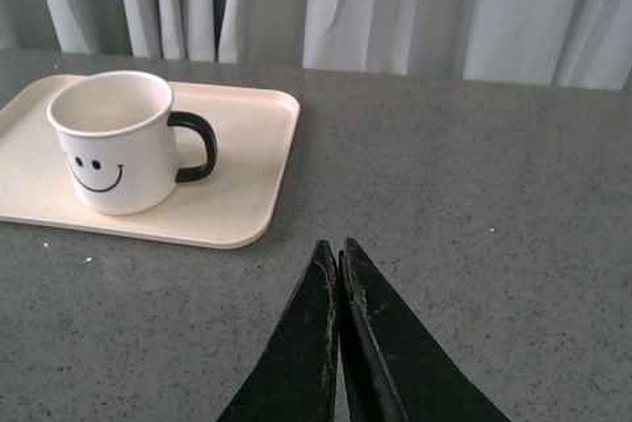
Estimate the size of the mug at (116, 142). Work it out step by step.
Actual span ≈ 10.3 cm
Edges: (66, 161), (196, 114)
Span in the image = sqrt((196 - 66)^2 + (161 - 114)^2) = 138 px
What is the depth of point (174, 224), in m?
0.423
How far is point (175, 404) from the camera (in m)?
0.302
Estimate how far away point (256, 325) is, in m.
0.346
